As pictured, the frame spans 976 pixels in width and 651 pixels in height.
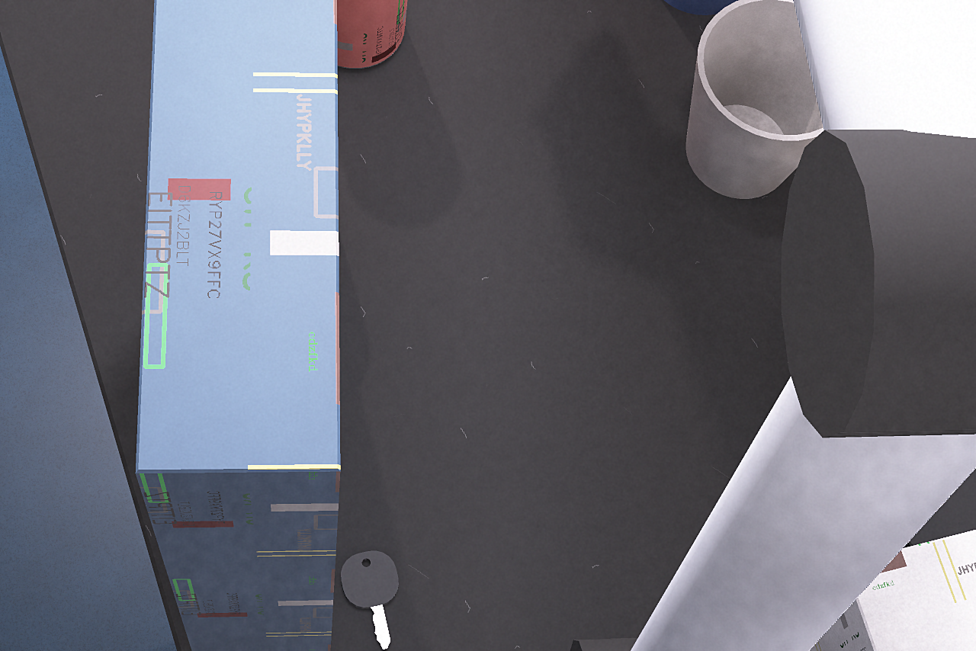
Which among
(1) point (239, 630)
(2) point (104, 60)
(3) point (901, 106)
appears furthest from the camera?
(2) point (104, 60)

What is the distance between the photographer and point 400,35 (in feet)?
2.879

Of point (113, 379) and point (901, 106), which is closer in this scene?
point (901, 106)

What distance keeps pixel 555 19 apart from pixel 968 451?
0.618 metres

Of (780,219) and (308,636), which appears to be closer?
(308,636)

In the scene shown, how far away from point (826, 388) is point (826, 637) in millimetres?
403

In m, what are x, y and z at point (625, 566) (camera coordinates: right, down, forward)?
(0.064, 0.113, 0.796)

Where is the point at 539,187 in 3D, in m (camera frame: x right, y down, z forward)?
(0.026, -0.070, 0.867)

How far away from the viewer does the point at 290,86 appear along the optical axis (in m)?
0.515

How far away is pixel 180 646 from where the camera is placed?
30.02 inches

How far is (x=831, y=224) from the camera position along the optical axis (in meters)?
0.293

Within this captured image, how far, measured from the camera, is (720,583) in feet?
1.374

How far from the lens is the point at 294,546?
1.783 ft

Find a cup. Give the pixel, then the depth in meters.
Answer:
(756,92), 0.882 meters

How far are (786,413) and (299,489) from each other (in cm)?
17.9

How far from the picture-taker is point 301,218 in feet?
1.637

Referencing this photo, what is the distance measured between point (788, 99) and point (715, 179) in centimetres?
5.8

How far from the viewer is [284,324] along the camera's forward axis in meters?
0.486
